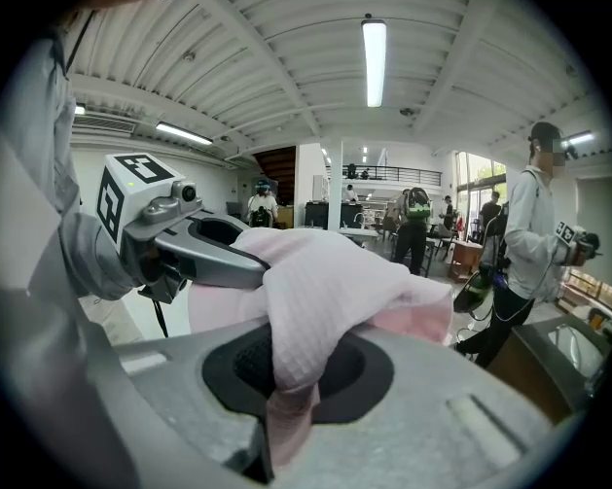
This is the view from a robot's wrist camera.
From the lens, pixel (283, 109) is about 1.93 m away.
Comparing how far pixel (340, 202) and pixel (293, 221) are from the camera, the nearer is pixel (340, 202).
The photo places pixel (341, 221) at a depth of 2.98 m.
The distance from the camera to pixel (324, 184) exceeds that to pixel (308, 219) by 0.89 m.
